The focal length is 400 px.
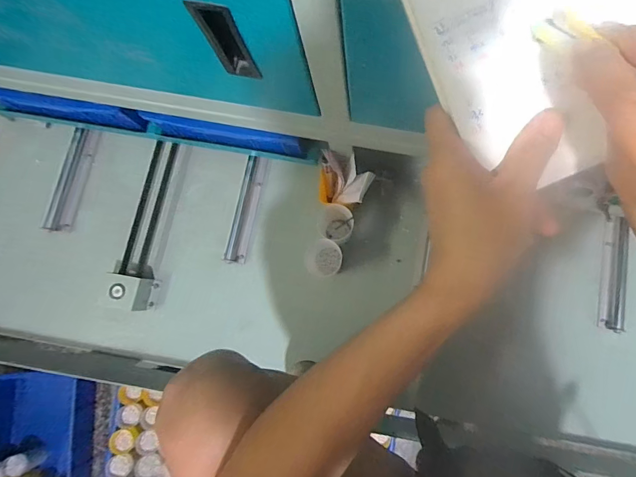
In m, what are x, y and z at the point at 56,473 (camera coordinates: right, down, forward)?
(-0.759, 0.691, 1.293)

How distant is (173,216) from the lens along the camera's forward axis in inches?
32.37

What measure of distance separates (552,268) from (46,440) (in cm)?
153.3

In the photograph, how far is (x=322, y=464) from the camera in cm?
24.6

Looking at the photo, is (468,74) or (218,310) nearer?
(468,74)

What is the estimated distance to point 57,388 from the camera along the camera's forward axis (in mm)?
1299

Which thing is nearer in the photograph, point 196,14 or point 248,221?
point 196,14

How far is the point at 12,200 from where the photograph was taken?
0.88 m

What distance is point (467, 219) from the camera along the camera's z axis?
216mm

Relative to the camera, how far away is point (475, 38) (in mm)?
213

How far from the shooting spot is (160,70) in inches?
28.38

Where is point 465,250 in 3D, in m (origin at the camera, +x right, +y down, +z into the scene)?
(0.084, 0.007, 0.218)

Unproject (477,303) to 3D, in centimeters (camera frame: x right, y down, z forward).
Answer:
(9.2, 3.7, 22.0)

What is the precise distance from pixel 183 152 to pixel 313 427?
709 mm

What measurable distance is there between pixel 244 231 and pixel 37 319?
0.58 metres

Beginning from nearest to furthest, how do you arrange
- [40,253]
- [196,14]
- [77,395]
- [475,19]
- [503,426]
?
[475,19]
[196,14]
[503,426]
[40,253]
[77,395]

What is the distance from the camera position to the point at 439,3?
211 millimetres

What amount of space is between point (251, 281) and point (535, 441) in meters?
0.58

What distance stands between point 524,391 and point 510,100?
0.63m

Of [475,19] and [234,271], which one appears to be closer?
[475,19]

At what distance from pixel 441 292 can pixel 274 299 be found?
594 millimetres

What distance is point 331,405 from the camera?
241 millimetres

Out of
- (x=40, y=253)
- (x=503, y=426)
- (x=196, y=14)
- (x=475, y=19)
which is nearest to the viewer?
(x=475, y=19)
